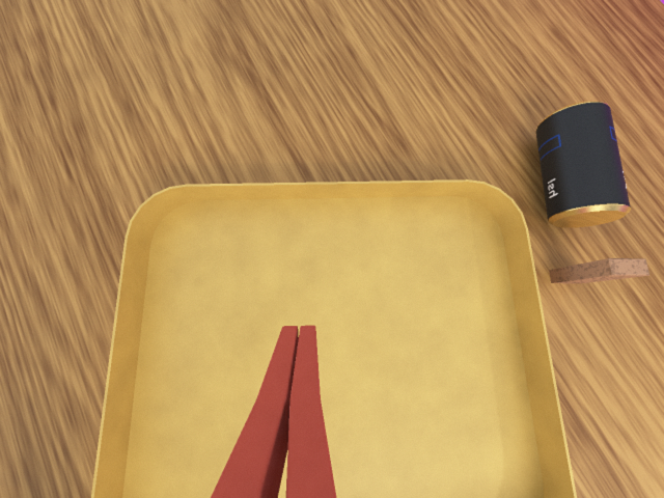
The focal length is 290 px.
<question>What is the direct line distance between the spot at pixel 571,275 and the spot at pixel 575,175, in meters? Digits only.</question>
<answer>0.101</answer>
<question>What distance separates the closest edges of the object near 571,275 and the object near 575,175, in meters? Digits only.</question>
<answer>0.049</answer>
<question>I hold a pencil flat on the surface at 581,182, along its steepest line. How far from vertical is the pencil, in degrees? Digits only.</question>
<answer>47</answer>
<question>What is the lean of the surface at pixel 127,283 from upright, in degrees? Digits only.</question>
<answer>1</answer>
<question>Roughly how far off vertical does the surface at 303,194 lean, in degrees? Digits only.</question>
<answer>2</answer>
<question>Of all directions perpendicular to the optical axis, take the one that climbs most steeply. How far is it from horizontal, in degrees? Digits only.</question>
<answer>13</answer>
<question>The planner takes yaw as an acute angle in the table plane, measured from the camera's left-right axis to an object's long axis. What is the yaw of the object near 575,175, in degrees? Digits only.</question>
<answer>88</answer>
